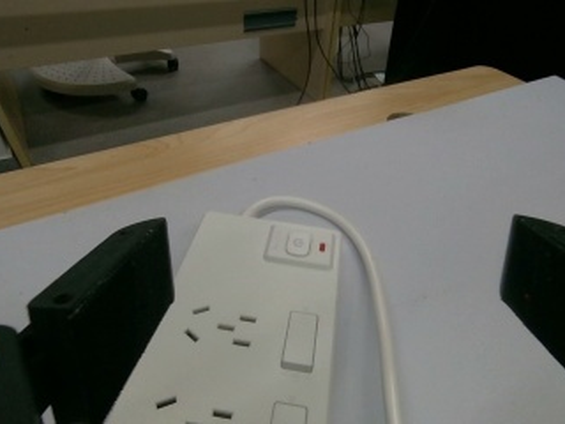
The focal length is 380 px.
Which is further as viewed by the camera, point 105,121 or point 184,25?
point 105,121

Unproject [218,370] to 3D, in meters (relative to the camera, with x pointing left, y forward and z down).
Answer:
(0.028, 0.166, 0.068)

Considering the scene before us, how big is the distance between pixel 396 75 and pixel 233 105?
0.71 metres

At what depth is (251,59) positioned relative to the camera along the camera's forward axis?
2.11 meters

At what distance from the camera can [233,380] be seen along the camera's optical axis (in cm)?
16.3

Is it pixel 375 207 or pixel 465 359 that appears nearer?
pixel 465 359

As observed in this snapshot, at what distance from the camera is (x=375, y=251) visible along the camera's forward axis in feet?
0.83

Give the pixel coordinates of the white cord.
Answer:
(369,265)

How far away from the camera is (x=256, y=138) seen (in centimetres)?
38.6

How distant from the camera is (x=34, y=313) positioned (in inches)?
2.46

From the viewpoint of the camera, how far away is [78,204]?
0.996ft

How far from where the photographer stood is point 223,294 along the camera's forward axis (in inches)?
7.66

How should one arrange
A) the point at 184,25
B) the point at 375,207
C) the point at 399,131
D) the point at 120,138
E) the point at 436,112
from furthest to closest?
the point at 120,138, the point at 184,25, the point at 436,112, the point at 399,131, the point at 375,207

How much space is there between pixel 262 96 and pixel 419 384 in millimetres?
1726

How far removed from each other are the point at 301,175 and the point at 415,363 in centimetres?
16.6

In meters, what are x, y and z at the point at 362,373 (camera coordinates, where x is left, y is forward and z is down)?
(-0.041, 0.193, 0.082)

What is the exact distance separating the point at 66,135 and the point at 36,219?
4.599 ft

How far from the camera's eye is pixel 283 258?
0.693ft
